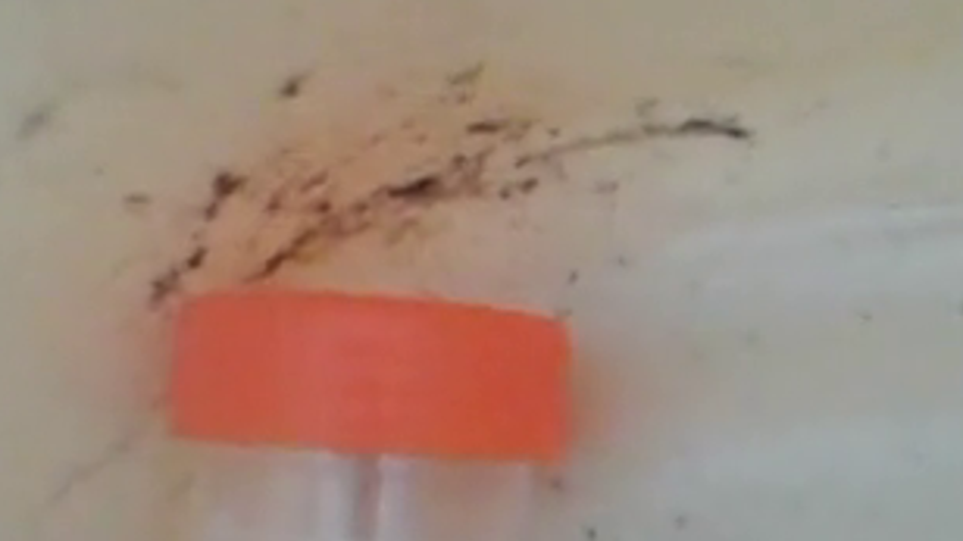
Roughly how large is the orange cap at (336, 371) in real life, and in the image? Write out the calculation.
Real size: about 3.3 cm
Edge pixels: (172, 361), (565, 387)
Size in pixels = sqrt((565 - 172)^2 + (387 - 361)^2) = 394 px
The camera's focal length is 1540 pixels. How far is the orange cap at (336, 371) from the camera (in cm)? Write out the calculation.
Depth = focal length * real size / size in pixels = 1540 * 3.3 / 394 = 12.9 cm
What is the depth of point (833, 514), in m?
0.13
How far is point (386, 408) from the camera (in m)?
0.12
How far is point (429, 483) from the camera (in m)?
0.13
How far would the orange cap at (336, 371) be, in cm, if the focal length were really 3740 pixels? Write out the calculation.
Depth = focal length * real size / size in pixels = 3740 * 3.3 / 394 = 31.3 cm
